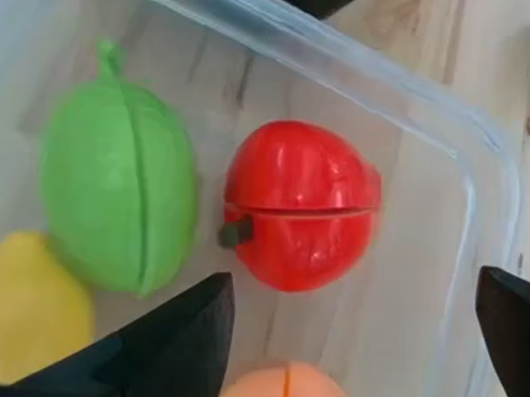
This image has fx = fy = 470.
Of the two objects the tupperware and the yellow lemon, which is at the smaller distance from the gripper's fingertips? yellow lemon
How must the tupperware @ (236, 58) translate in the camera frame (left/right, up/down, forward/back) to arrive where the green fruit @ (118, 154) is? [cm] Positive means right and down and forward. (-2.4, +5.0, -6.9)
